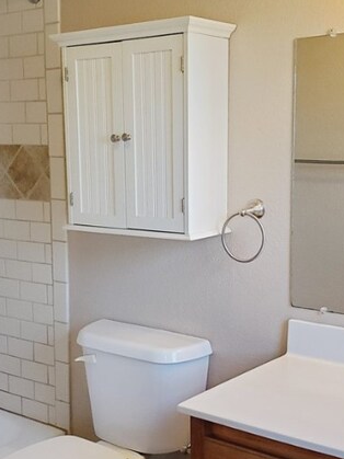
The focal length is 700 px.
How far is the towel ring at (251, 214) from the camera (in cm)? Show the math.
Edge pixels: (248, 203), (248, 264)
Physical size ≈ 19.1 cm
Size in pixels = 264 - 203 = 61 px
Depth = focal length × physical size / size in pixels = 700 × 19.1 / 61 = 219.2 cm
